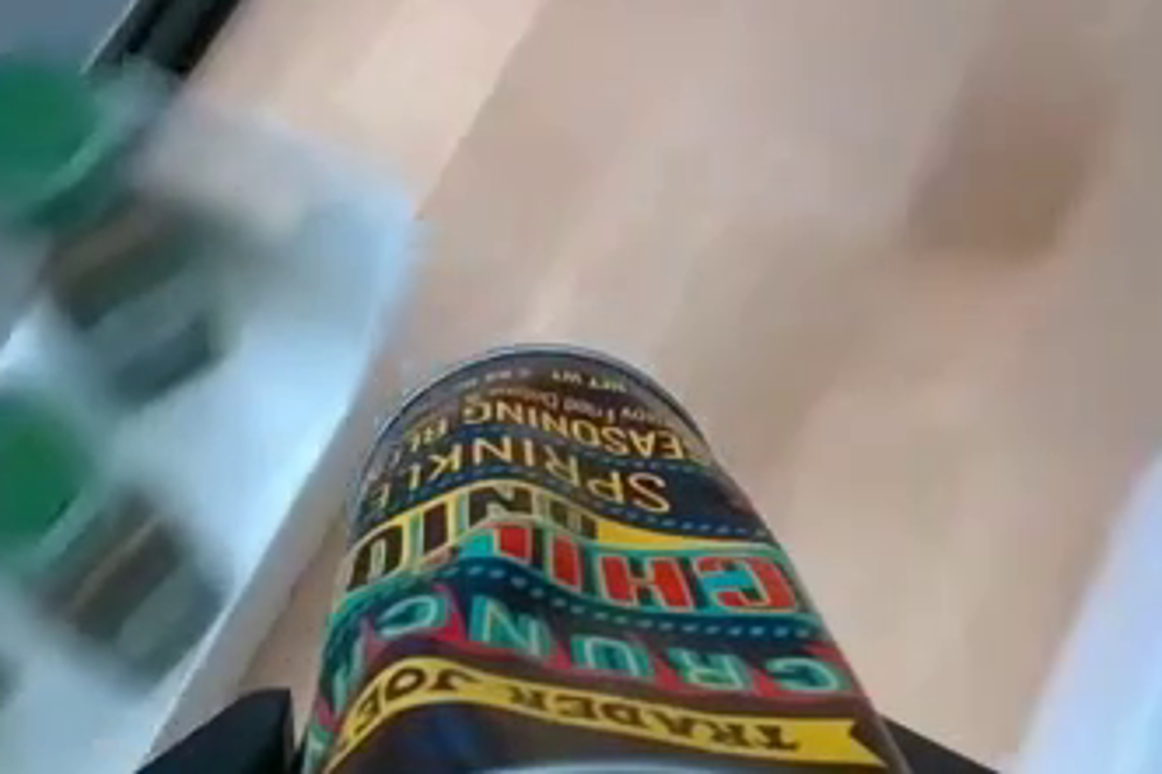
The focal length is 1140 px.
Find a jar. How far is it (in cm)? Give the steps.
Position in the image: (26, 509)
Edges: (16, 585), (114, 480)
Size in the image = √((114 - 16)² + (585 - 480)²) = 144 px
Actual size ≈ 2.9 cm
Distance = focal length × actual size / size in the image = 1140 × 2.9 / 144 = 23.0 cm
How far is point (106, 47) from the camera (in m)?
0.385
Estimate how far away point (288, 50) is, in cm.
39.6
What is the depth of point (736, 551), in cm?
9.7
